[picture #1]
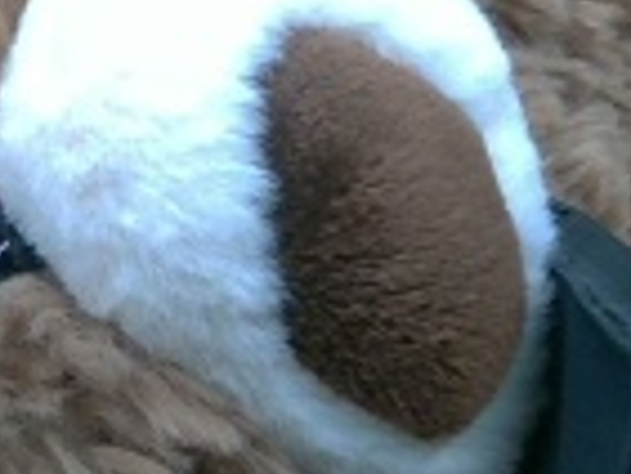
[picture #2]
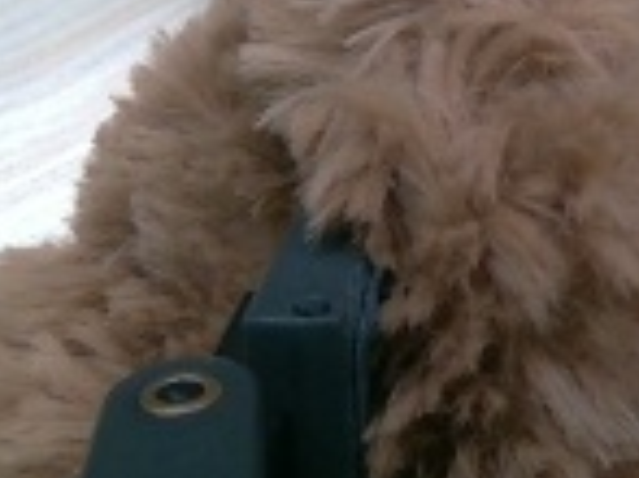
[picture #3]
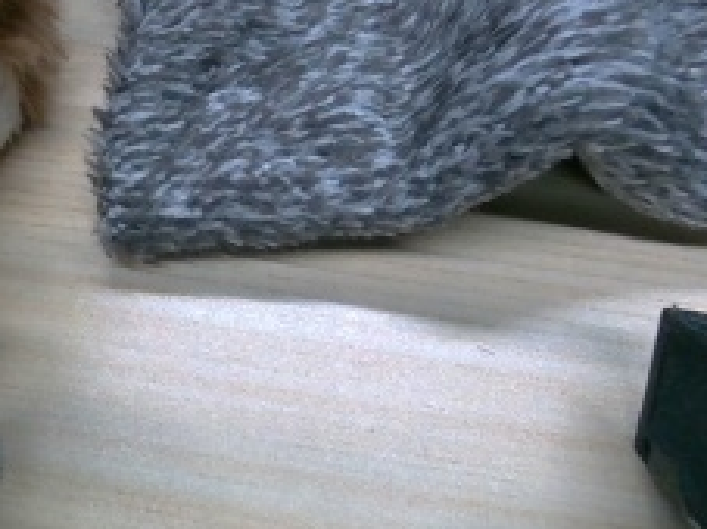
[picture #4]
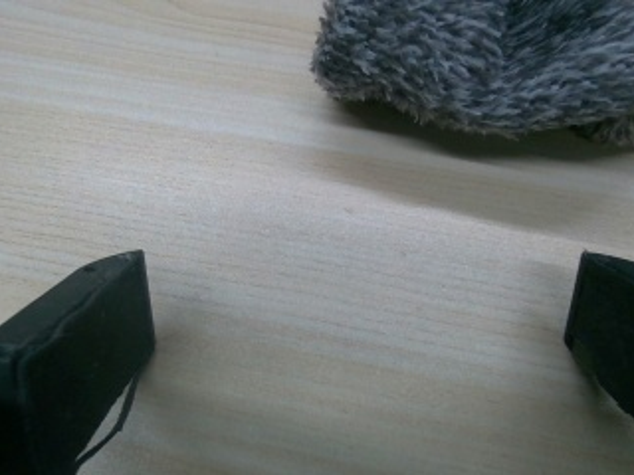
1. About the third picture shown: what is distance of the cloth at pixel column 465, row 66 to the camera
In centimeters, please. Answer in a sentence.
Seen from the camera, the cloth at pixel column 465, row 66 lies at a depth of 10.2 centimetres.
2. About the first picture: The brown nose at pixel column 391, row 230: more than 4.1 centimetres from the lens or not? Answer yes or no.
Yes
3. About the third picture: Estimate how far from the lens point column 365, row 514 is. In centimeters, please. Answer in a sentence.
Point column 365, row 514 sits 9.6 centimetres from the camera.
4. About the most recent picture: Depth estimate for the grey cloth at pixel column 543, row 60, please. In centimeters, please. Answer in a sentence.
The camera depth at the grey cloth at pixel column 543, row 60 is 10.5 centimetres.
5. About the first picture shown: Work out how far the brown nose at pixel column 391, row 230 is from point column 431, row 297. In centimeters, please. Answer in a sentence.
The actual distance between the brown nose at pixel column 391, row 230 and point column 431, row 297 is close to 0.7 centimetres.
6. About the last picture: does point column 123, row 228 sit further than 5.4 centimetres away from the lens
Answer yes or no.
Yes
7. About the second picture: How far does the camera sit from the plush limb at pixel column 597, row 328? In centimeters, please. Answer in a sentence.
The plush limb at pixel column 597, row 328 is at a depth of 7.8 centimetres.
